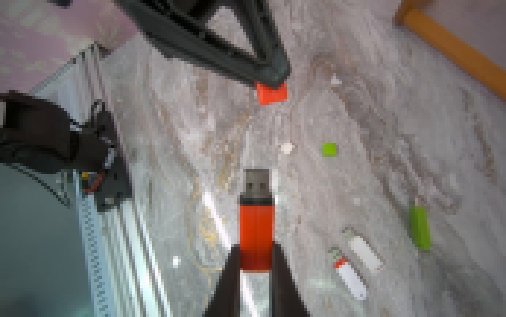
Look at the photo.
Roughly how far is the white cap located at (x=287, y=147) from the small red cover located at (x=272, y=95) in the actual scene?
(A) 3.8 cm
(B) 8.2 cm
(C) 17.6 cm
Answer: (C) 17.6 cm
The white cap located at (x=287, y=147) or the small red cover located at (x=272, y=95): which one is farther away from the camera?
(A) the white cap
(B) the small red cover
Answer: (A) the white cap
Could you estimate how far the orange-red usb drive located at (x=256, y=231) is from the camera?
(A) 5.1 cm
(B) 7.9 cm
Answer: (B) 7.9 cm
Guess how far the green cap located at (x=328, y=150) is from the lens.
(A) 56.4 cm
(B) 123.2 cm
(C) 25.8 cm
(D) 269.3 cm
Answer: (C) 25.8 cm
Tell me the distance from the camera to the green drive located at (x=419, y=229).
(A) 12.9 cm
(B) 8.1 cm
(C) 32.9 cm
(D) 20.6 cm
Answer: (D) 20.6 cm
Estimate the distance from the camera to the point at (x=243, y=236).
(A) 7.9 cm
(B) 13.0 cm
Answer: (A) 7.9 cm
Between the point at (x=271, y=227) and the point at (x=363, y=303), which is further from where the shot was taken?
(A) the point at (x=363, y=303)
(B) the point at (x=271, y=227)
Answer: (A) the point at (x=363, y=303)
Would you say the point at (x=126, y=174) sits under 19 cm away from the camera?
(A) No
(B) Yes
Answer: (A) No
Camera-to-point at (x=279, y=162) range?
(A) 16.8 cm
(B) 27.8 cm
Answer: (B) 27.8 cm
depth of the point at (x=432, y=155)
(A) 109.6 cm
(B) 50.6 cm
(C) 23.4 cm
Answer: (C) 23.4 cm
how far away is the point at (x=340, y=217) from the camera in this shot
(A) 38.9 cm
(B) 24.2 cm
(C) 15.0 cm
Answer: (B) 24.2 cm
